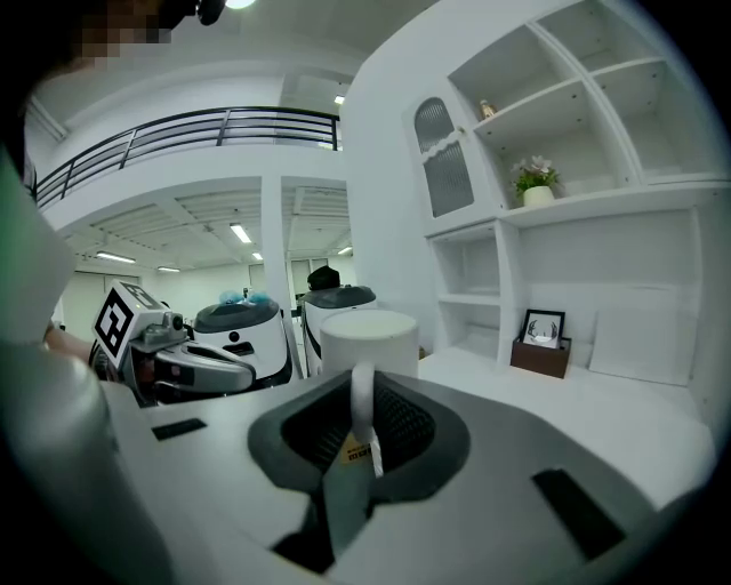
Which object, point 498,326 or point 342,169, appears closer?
point 498,326

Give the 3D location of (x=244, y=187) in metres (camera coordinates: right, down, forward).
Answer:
(-1.454, -1.224, 1.620)

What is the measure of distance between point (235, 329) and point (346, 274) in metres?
3.804

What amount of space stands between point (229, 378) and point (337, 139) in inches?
121.34

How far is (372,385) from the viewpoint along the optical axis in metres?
0.101

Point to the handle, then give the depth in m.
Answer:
(361, 403), 0.098 m

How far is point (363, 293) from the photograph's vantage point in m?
1.229

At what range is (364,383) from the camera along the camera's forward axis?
0.101 metres

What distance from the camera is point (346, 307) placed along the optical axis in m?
1.111

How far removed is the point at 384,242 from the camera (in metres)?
1.377

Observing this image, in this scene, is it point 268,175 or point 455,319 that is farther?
point 268,175

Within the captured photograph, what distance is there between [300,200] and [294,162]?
2.688 feet

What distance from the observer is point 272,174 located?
154.0cm

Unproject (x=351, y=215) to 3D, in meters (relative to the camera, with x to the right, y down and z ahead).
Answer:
(-0.185, -0.878, 1.910)

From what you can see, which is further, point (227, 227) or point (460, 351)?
point (227, 227)

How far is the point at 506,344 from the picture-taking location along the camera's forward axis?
1.501 ft

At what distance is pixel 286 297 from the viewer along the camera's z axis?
5.448ft

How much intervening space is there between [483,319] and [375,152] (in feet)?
5.122
